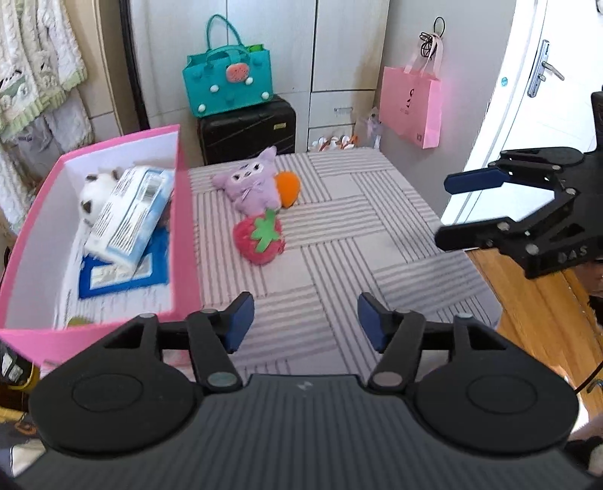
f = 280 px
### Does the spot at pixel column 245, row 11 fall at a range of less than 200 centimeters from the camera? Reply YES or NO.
YES.

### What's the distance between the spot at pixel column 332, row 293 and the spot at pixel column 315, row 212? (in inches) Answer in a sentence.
The spot at pixel column 315, row 212 lies at a distance from the spot at pixel column 332, row 293 of about 5.1 inches.

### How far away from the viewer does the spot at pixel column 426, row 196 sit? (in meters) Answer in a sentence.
Relative to the camera, the spot at pixel column 426, row 196 sits at a depth of 1.066 meters.

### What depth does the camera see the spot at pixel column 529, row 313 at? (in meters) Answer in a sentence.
The camera sees the spot at pixel column 529, row 313 at a depth of 0.972 meters.

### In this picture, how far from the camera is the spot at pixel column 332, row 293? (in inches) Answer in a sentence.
The camera is separated from the spot at pixel column 332, row 293 by 12.2 inches.

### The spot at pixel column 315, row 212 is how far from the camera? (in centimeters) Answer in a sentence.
From the viewpoint of this photo, the spot at pixel column 315, row 212 is 39.6 centimeters away.

